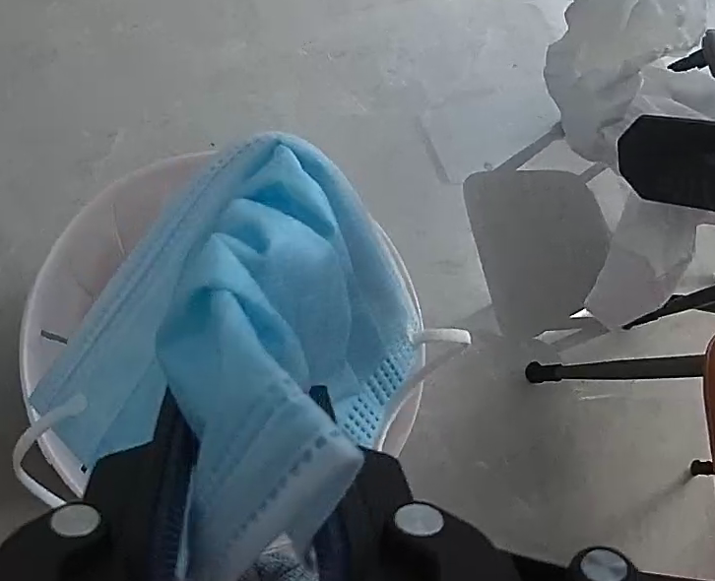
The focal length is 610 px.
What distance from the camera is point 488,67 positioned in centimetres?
115.8

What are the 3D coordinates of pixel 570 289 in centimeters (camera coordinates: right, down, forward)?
(43.8, 0.0, 118.8)

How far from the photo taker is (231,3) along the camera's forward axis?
952 mm

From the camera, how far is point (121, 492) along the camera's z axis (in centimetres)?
8.5

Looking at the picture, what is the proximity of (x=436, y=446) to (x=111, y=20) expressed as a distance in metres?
0.882

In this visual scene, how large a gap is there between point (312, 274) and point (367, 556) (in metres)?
0.054

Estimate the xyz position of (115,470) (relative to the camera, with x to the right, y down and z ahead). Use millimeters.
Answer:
(-38, 29, 89)

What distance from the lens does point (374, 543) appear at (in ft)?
0.273

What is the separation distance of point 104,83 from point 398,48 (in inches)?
21.23

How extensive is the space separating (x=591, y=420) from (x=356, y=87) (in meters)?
0.774

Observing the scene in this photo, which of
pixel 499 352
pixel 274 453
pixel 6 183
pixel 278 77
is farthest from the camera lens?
pixel 499 352

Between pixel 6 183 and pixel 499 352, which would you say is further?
pixel 499 352

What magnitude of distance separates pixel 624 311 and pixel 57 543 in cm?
13.5

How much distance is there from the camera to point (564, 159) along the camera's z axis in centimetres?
122.6

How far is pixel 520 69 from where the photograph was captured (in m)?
1.195

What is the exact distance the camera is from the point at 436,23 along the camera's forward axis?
3.688 ft

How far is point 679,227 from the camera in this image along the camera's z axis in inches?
4.70

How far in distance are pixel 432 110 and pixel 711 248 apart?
0.904m

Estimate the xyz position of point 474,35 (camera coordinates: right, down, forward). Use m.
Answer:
(0.256, -0.514, 1.159)

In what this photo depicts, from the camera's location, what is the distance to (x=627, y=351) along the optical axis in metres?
1.243

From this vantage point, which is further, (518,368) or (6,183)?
(518,368)

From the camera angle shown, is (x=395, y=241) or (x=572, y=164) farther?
(x=572, y=164)

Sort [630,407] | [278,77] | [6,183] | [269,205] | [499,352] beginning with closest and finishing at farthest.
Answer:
[269,205] < [6,183] < [278,77] < [499,352] < [630,407]
